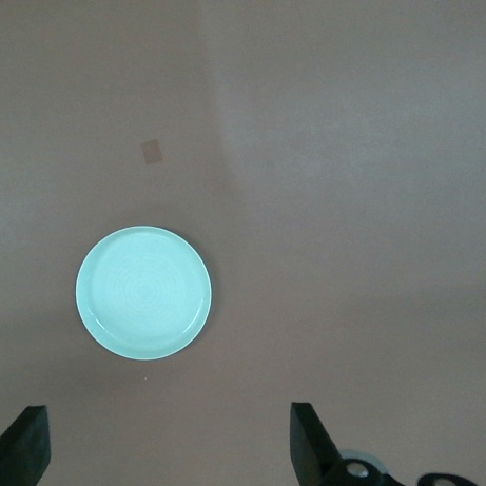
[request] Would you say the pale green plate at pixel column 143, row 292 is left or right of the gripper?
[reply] Left, no doubt.
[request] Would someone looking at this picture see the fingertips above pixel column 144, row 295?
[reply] No.
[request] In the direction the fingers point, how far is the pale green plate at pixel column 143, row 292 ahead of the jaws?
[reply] Something like 407 mm.
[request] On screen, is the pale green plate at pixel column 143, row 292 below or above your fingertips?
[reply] In the photo, the pale green plate at pixel column 143, row 292 is above the fingertips.
